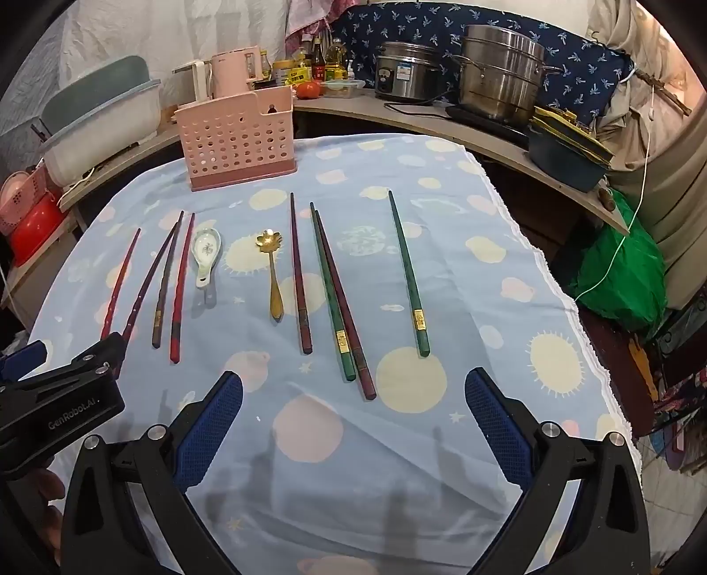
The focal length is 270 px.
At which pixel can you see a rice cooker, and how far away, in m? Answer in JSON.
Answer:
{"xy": [406, 70], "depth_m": 0.727}

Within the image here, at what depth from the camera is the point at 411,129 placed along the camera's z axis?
1.984 feet

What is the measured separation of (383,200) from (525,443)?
32.9 cm

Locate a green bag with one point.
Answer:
[624, 270]

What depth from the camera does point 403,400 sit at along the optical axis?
180mm

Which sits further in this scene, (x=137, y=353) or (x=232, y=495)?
(x=137, y=353)

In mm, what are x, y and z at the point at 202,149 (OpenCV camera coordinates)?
(-240, -233, 336)

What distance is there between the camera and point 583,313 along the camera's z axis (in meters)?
0.585

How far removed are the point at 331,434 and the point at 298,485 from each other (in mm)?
42

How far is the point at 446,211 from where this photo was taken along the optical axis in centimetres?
32.8

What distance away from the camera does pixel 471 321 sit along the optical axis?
0.219 meters

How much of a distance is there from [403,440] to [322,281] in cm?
15.7

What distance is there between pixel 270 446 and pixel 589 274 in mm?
827

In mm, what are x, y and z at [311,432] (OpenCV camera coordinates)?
(-29, 89, 164)

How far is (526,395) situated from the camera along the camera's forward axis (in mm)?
172

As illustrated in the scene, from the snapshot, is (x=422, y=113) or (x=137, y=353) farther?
(x=422, y=113)

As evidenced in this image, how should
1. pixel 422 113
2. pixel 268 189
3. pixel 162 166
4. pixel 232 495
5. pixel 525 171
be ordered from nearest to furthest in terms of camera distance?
pixel 232 495 < pixel 268 189 < pixel 162 166 < pixel 525 171 < pixel 422 113

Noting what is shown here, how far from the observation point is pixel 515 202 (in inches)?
25.83

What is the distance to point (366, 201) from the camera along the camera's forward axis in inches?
13.44
